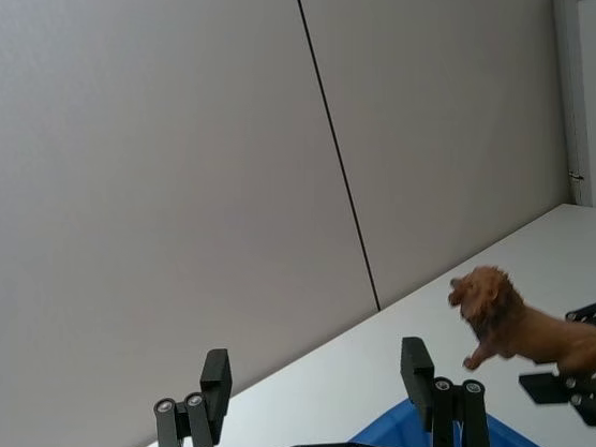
Camera distance of the point at 179,309?
1. 13.3 in
2. 18.8 in
3. 9.5 in
2
How far away from the viewer does the point at 468,153 sit?
1. 44.2 in
2. 24.8 in
3. 7.8 in
4. 14.0 in
2
Along the viewing direction, how far away is the point at 68,158?
1. 7.7 in
2. 33.1 in
3. 15.9 in
4. 69.0 in
3
Depth order question: does the point at 396,109 come after the point at 467,248 going away from the camera?
1. No
2. Yes
1
The point at 179,309 to the point at 456,175, how far?
1. 24.7 in
2. 17.0 in
3. 35.9 in
4. 11.7 in
2
